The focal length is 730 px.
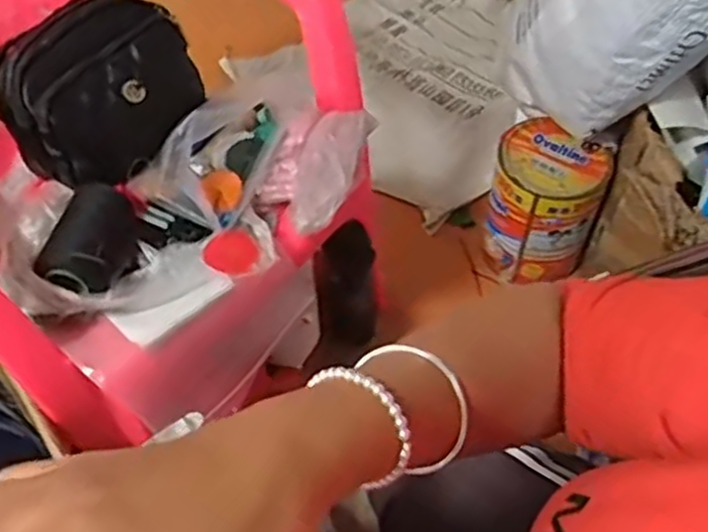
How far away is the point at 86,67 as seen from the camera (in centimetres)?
70.4

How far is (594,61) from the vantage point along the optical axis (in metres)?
0.814

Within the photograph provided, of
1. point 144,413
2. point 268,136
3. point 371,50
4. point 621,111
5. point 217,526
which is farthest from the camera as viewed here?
point 371,50

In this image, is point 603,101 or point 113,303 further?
point 603,101

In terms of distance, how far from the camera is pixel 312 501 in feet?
0.777

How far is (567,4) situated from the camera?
2.796ft

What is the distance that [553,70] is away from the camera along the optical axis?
0.892 meters

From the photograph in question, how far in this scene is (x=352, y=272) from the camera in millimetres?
897

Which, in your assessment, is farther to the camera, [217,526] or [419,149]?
[419,149]

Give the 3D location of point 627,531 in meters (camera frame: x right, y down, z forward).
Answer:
(0.099, 0.096, 0.263)

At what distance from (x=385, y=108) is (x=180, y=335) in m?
0.629

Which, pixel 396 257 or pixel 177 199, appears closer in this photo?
pixel 177 199

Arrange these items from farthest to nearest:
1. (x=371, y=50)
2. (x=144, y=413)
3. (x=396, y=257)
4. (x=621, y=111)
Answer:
(x=371, y=50), (x=396, y=257), (x=621, y=111), (x=144, y=413)

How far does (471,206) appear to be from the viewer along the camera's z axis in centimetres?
113.3

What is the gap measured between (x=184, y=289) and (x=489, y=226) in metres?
0.501

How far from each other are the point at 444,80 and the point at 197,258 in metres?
0.727

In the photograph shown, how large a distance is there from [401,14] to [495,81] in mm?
272

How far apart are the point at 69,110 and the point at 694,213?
67.4cm

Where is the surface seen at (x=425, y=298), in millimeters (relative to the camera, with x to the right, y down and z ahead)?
(109, 49, 1099)

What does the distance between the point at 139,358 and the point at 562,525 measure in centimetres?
46.0

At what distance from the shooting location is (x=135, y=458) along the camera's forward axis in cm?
22.9

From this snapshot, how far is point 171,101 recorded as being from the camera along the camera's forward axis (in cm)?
76.6

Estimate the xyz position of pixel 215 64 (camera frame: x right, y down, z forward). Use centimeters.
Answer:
(-27.6, -40.3, 145.2)
